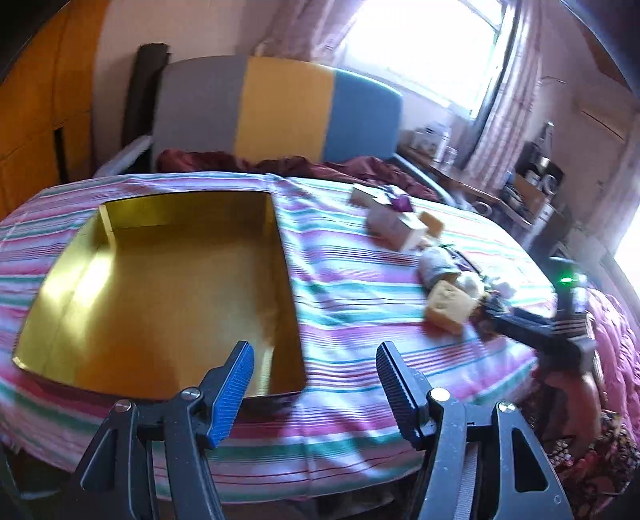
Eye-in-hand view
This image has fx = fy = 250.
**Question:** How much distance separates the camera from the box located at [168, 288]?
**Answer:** About 239 millimetres from the camera.

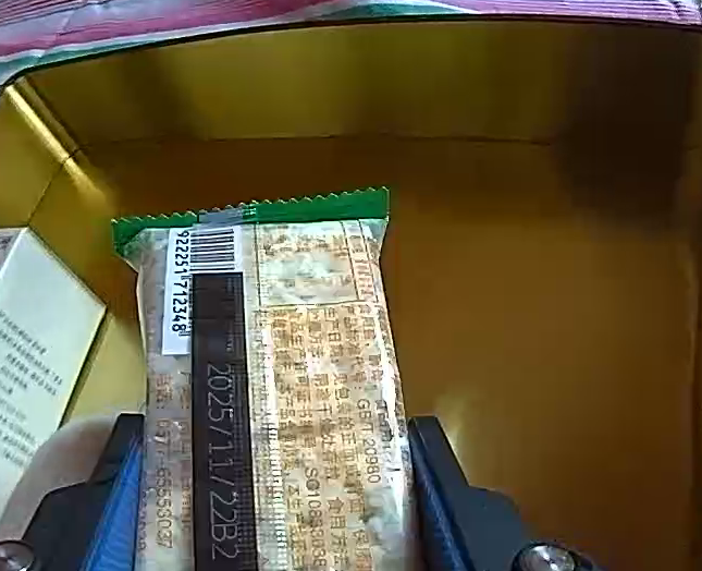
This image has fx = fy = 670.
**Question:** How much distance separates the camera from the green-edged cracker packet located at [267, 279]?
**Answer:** About 124 millimetres from the camera.

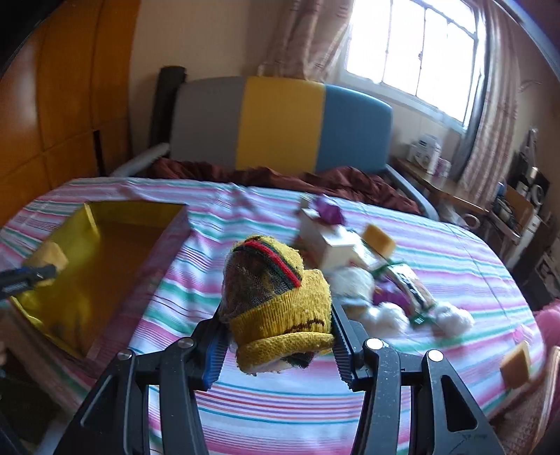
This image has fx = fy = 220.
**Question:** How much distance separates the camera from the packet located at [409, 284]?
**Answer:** About 287 millimetres from the camera.

